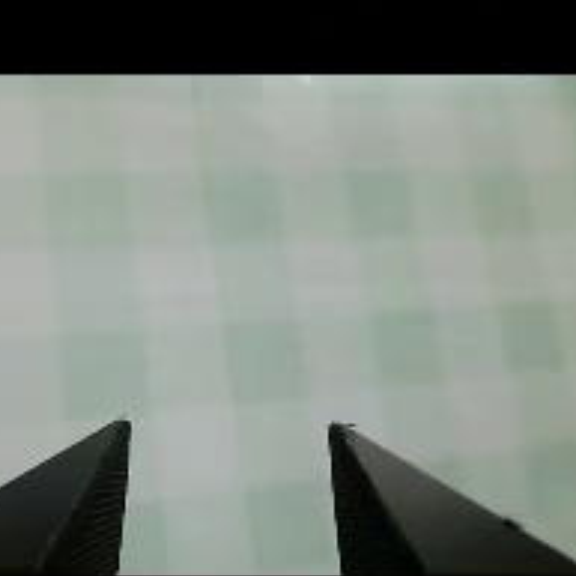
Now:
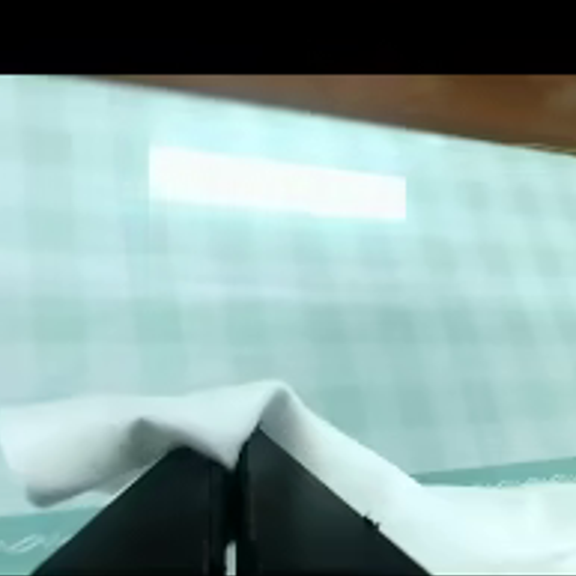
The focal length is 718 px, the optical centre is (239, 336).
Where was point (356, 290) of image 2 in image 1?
out of view
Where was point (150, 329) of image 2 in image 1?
[263, 365]
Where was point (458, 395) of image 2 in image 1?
out of view
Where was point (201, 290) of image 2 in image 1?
[342, 291]
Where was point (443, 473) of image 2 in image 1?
out of view
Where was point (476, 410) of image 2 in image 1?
out of view
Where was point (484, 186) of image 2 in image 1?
out of view
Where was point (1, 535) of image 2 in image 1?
out of view
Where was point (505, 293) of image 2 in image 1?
out of view
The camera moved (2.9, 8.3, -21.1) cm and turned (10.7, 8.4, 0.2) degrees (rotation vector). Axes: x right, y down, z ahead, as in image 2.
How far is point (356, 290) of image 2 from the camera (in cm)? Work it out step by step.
Match in image 1: out of view, so can't triangulate
Depth ≈ 65.2 cm
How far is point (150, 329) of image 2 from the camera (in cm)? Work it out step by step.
Match in image 1: (263, 365)
Lens distortion: small
Without the rotation = (263, 365) rotated by (-10.7, -8.4, -0.2) degrees = (157, 503)
Shift in y = 503 - 329 = 174 px
Pixels from centre = 503 - 336 = 167 px
Depth = (focal length × move down - pixels from centre × move ahead) / shift = (718 × 8.3 - 167 × (-21.1)) / 174 = (5959.4 - (-3523.7)) / 174 = 9483.1 / 174 = 54.5 cm
